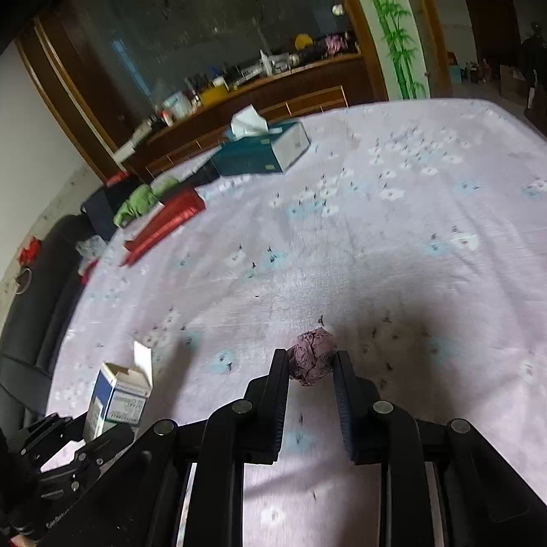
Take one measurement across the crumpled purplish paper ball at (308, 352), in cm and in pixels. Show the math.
Physical size ≈ 2.6 cm
Edge pixels: (297, 337), (326, 375)
Apparent size = √((326 - 297)² + (375 - 337)²) = 48 px
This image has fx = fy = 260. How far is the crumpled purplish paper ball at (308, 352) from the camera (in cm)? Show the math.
Distance from the camera = focal length × physical size / apparent size = 260 × 2.6 / 48 = 14.1 cm
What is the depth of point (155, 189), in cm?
46.0
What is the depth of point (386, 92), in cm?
67.7
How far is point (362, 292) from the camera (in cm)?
19.3
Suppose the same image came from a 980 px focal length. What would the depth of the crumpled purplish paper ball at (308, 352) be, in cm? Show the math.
Distance from the camera = focal length × physical size / apparent size = 980 × 2.6 / 48 = 53.1 cm
